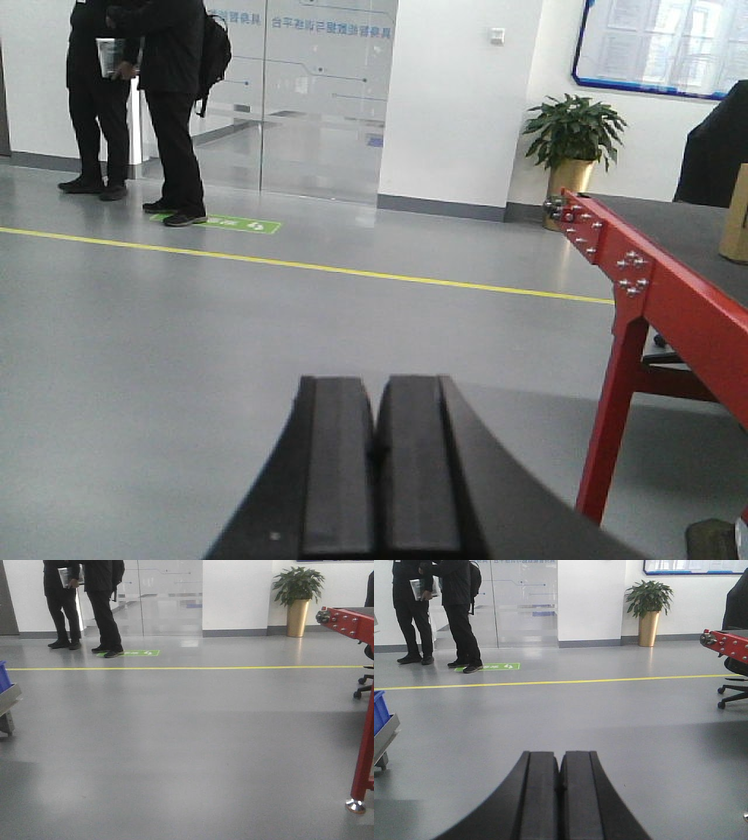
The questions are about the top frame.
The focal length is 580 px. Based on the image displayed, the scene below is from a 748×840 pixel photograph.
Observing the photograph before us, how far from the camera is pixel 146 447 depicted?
1.510 meters

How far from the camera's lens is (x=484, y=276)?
9.933 feet

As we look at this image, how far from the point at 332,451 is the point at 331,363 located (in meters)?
1.947

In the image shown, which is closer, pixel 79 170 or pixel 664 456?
pixel 664 456

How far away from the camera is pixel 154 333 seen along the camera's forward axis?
2086 mm

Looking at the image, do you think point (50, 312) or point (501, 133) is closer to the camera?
point (50, 312)

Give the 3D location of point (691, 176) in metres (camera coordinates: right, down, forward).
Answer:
(1.190, -0.320, 2.199)

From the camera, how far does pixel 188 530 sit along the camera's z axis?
1.268m

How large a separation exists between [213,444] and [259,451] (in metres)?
0.122

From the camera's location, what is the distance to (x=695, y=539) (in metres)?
1.360

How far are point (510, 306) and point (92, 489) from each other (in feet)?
6.154

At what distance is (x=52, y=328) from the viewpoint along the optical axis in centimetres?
204.9

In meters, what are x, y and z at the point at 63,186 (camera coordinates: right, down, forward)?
(-2.007, -0.487, 3.755)

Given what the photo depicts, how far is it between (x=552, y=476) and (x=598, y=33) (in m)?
3.334

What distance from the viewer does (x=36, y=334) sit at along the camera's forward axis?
6.571 feet

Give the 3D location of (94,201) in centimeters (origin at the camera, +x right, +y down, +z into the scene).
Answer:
(-176.3, -37.9, 365.1)

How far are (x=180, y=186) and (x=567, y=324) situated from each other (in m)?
2.236

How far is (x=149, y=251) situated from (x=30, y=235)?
2.055ft

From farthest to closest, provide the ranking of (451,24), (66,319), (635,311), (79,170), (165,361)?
(79,170) → (451,24) → (66,319) → (165,361) → (635,311)

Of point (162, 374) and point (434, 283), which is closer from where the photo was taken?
point (162, 374)

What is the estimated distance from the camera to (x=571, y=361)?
7.234 feet

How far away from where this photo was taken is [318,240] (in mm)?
3324

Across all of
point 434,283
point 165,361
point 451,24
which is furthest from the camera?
point 451,24
